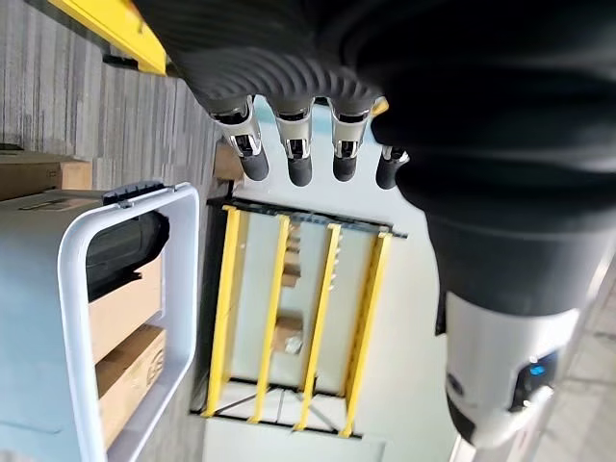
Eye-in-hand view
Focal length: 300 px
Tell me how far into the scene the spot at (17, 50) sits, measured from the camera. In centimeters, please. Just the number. 61.1
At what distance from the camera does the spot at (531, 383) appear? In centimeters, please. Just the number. 6.8
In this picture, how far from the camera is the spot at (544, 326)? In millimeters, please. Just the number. 62
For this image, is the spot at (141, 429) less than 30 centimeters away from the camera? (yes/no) no
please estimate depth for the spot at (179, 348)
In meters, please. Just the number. 0.691
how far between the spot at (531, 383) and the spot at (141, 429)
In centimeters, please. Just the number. 69.8
